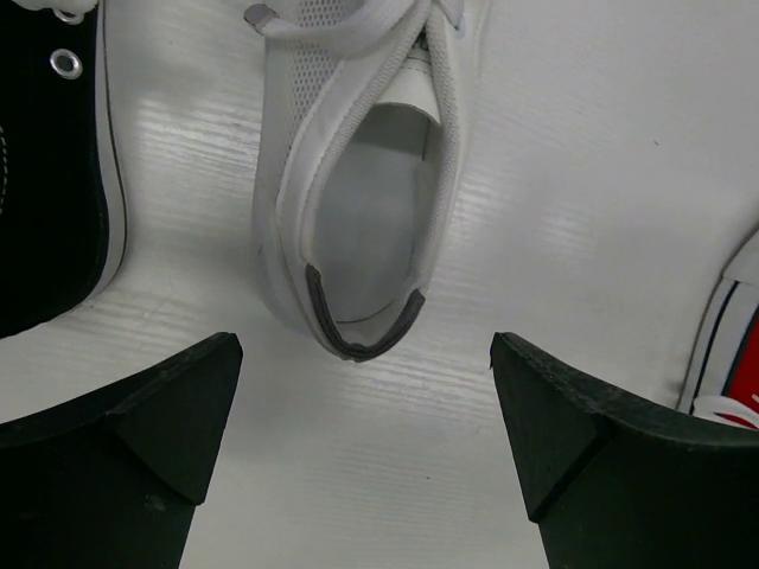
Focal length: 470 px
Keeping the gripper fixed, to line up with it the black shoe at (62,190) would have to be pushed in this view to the right.
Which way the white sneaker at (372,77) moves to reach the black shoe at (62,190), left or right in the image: left.
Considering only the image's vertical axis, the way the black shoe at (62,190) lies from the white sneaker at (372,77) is down.
